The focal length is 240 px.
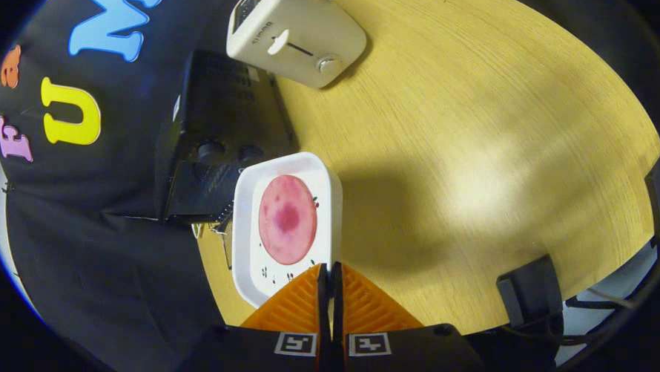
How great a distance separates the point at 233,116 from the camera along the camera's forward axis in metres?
0.310

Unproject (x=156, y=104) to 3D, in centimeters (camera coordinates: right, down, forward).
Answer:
(-55.3, -27.7, 55.7)

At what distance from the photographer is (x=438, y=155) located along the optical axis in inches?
8.66

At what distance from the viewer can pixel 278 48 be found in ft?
0.723

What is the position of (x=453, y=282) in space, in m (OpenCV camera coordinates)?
(0.115, 0.108, 0.187)

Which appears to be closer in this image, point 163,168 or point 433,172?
point 433,172

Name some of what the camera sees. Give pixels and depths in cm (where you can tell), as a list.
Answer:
- pink food slice (287, 219)
- cream toaster (294, 30): 21.4 cm
- black toaster oven (219, 134): 27.9 cm
- white plate (248, 246): 23.4 cm

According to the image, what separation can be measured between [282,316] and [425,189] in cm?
19.0

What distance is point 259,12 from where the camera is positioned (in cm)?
18.6

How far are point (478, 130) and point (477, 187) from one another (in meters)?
0.063

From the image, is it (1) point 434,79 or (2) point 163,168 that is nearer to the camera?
(1) point 434,79

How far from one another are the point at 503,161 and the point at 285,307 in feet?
0.687

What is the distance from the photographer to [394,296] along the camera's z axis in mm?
228

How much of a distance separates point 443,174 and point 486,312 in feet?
0.545

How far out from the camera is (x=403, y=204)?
9.53 inches

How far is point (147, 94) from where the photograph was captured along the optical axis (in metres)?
0.516

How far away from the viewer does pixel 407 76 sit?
0.828 ft

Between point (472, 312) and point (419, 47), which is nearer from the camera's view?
point (472, 312)
